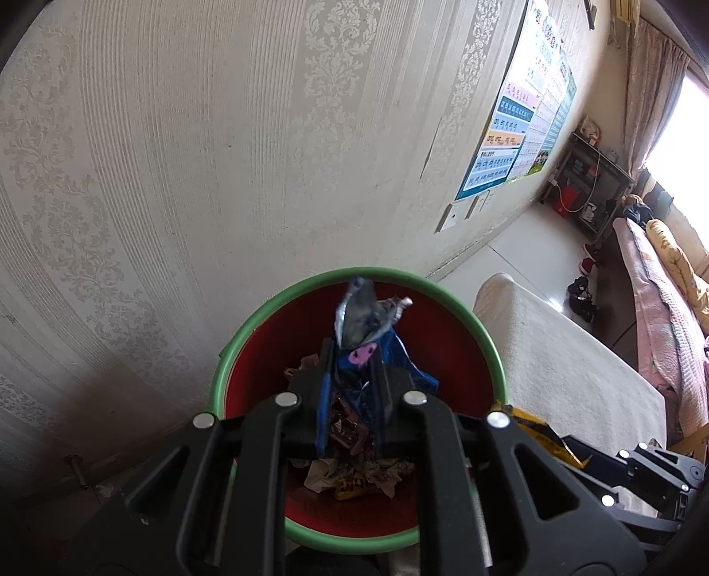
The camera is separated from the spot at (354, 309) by 105 mm.
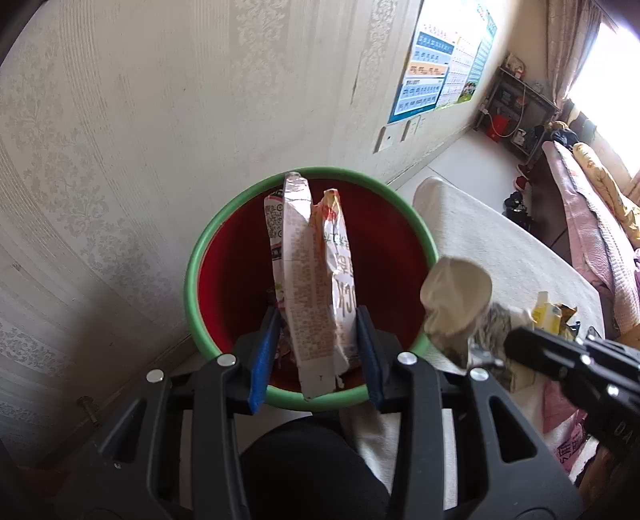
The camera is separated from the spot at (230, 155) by 304 mm.
